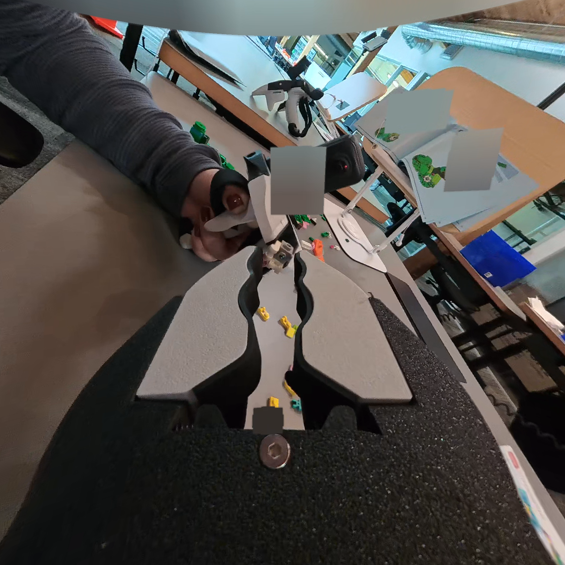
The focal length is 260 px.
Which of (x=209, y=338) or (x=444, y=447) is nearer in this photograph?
(x=444, y=447)

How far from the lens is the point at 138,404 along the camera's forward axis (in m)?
0.061

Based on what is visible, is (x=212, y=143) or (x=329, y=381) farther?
(x=212, y=143)

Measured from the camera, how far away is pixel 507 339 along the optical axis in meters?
1.911

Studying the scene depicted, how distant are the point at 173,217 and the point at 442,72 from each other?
0.657 m

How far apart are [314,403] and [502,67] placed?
5682mm

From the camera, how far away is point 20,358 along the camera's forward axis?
135 millimetres

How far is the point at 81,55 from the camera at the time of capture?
9.11 inches

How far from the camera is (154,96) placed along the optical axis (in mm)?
424

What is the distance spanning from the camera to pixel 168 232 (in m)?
0.256

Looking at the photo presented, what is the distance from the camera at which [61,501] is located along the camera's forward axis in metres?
0.047

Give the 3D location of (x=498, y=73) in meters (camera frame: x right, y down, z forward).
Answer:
(3.100, -3.010, 3.671)

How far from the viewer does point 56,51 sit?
0.737ft

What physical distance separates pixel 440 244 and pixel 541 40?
3.109 meters

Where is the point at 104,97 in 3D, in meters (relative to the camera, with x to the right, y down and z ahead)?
(-0.169, -0.176, 0.234)

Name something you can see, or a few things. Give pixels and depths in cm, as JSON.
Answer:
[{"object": "whitish lego assembly", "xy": [278, 253], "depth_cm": 14.2}]

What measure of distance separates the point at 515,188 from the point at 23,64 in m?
0.656

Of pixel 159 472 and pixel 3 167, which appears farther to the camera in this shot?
pixel 3 167
